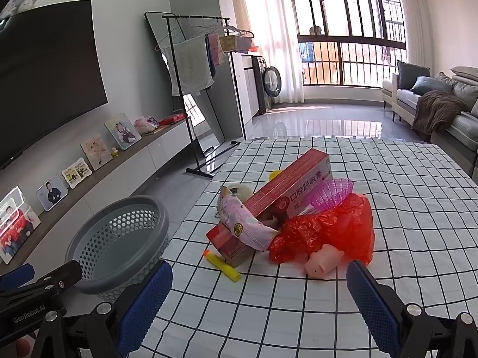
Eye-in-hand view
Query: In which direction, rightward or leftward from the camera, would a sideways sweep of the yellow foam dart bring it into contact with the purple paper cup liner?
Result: Rightward.
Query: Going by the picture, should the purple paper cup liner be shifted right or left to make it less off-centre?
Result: Left.
